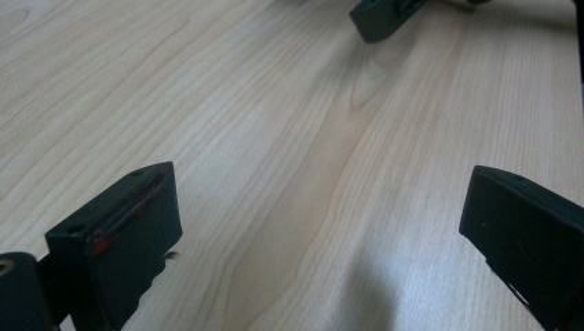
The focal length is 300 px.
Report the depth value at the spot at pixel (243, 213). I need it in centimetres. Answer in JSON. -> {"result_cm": 13.2}
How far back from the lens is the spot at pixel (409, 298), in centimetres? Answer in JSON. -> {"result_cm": 11.8}
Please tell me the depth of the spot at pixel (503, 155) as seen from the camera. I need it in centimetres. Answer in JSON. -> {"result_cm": 16.4}
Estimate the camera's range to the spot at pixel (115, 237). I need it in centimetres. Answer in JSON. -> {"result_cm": 6.1}
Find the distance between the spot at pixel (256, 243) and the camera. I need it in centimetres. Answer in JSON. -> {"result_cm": 12.5}
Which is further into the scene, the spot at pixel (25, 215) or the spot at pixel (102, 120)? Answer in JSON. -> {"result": "spot at pixel (102, 120)"}
